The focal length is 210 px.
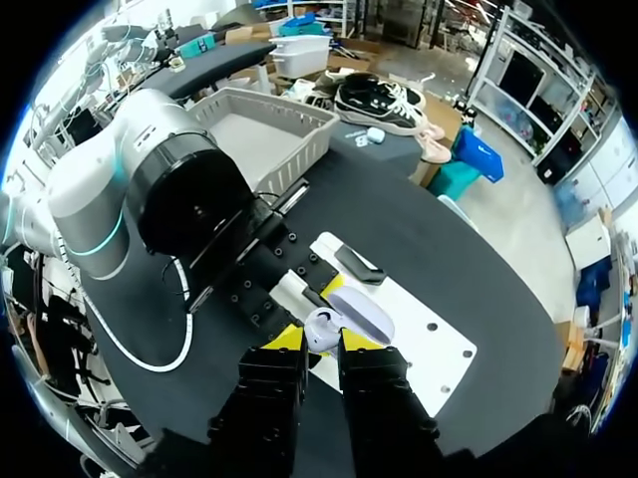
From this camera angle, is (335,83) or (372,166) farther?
(335,83)

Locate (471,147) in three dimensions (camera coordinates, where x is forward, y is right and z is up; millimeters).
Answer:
(851, 816, 567)

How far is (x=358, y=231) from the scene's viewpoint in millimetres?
305

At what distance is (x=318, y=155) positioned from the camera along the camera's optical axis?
34.4 centimetres

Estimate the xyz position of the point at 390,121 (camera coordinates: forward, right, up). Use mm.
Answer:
(513, 196, 377)

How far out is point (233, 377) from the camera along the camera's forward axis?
0.231 metres

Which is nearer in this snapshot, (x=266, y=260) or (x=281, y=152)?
(x=266, y=260)

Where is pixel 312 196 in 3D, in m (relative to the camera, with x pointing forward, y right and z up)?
(0.327, -0.018, 0.085)

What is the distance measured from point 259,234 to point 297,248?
2.8cm

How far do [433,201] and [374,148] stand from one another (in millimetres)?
296

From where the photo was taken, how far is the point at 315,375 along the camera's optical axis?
0.768ft

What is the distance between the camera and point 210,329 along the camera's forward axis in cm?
25.3

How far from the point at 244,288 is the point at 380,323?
9.0 cm

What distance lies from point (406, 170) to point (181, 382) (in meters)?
0.772

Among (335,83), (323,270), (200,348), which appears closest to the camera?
(323,270)

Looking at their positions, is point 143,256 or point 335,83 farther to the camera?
point 335,83

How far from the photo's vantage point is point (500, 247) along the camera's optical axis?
110.8 centimetres

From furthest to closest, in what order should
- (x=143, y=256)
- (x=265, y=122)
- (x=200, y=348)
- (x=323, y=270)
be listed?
1. (x=265, y=122)
2. (x=143, y=256)
3. (x=200, y=348)
4. (x=323, y=270)

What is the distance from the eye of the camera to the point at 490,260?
286 millimetres

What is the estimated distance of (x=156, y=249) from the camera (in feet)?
0.293

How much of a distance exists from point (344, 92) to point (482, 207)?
1.347m

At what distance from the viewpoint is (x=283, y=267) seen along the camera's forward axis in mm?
285

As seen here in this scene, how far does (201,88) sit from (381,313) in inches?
50.08
